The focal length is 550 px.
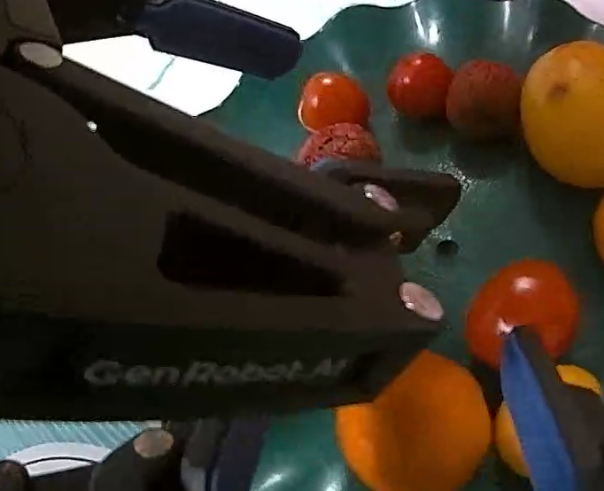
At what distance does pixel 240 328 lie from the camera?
58 millimetres

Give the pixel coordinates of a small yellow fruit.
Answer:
(508,439)

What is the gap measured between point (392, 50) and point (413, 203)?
13.4 cm

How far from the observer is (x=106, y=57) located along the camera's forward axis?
12.61 inches

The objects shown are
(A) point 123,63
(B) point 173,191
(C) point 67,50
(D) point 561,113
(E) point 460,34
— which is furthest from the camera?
(C) point 67,50

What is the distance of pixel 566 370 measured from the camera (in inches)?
5.53

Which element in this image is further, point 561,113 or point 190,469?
point 561,113

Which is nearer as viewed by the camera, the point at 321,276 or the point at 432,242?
the point at 321,276

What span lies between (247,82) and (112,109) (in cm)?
17.0

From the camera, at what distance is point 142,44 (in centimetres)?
31.4

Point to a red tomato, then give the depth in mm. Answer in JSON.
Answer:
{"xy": [522, 310], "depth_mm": 148}

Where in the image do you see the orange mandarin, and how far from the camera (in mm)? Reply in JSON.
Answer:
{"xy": [415, 430], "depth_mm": 130}

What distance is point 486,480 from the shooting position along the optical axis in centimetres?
15.2

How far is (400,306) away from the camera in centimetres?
7.8

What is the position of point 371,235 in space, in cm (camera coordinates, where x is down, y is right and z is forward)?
(-0.2, 1.2, 9.0)

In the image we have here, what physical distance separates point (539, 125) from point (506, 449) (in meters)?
0.106

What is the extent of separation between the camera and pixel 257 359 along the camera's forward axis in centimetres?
6.4

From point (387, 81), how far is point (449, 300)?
3.69 inches

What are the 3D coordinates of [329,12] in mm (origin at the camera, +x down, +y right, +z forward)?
(-126, 12, 276)

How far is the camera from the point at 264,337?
2.41 inches
